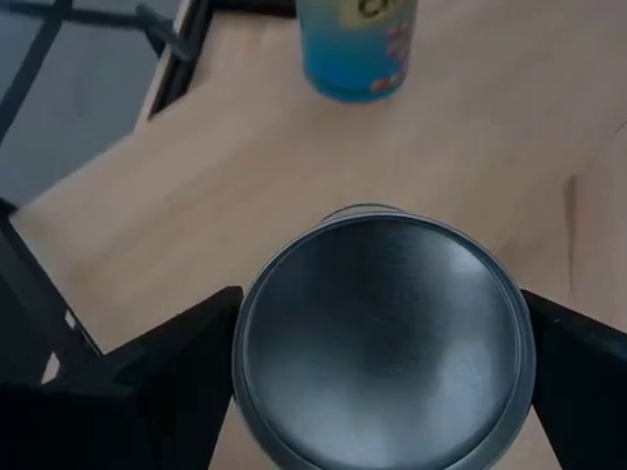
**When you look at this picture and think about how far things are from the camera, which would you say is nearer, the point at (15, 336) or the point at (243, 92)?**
the point at (243, 92)

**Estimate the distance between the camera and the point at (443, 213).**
8.7 inches

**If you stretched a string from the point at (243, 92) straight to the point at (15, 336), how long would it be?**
49.0 inches

